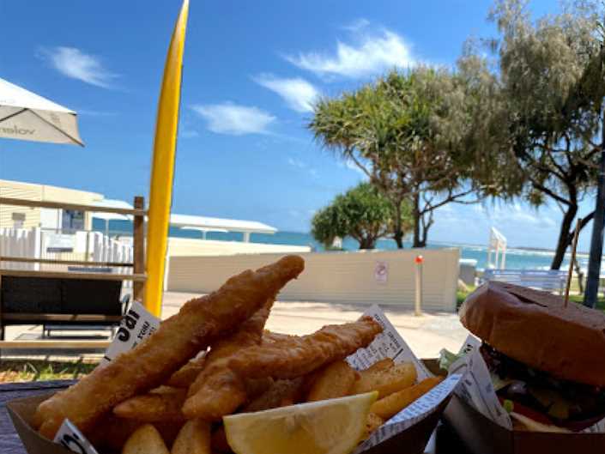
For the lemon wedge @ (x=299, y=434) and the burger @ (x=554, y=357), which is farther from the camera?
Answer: Of the two, the lemon wedge @ (x=299, y=434) and the burger @ (x=554, y=357), the farther is the burger.
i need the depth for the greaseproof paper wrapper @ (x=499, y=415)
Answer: Along the camera's viewing axis, the greaseproof paper wrapper @ (x=499, y=415) is 43.3 cm out.
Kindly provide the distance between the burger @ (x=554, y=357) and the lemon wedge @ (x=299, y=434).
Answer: The actual distance between the burger @ (x=554, y=357) and the lemon wedge @ (x=299, y=434) is close to 17.5 cm.
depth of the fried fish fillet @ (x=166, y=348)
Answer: The camera depth at the fried fish fillet @ (x=166, y=348) is 39.7 cm.
